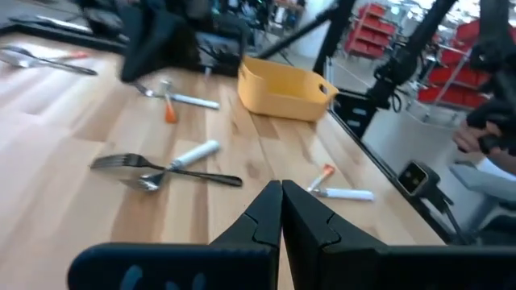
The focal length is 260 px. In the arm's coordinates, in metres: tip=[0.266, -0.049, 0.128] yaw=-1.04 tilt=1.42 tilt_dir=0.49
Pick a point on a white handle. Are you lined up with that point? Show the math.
White handle: at (210, 147)
Where the gripper would land if lowered vertically: below the image
Error right in the image: about -0.050 m
Error up in the image: about 0.249 m
Image right, in the arm's axes = (cos(yaw), sin(yaw)) = (cos(-1.04), sin(-1.04)) = (0.506, -0.862)
Image up, in the arm's axes = (-sin(yaw), cos(yaw)) = (0.862, 0.506)
Move = error right * image right + error up * image up = -0.050 * (0.506, -0.862) + 0.249 * (0.862, 0.506) = (0.189, 0.169) m
Goal = tip + move = (0.266, -0.049) + (0.189, 0.169) = (0.455, 0.120) m
Distance to move = sqrt(0.189^2 + 0.169^2) = 0.254 m
Lined up (within 0.02 m)? 0.254 >= 0.02, so no
